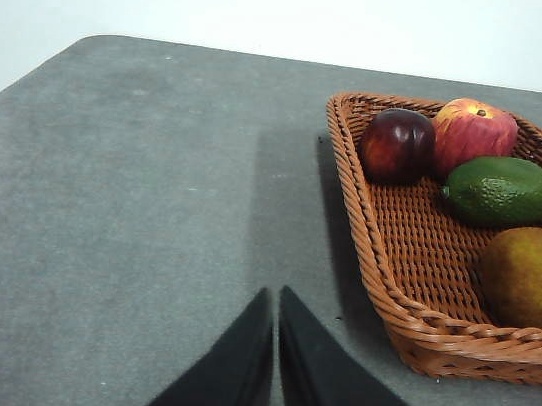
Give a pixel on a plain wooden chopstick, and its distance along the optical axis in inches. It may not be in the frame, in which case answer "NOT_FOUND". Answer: NOT_FOUND
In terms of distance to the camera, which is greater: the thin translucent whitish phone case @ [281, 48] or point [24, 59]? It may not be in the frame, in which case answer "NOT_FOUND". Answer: NOT_FOUND
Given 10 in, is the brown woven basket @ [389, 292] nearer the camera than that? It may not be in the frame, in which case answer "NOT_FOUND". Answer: yes
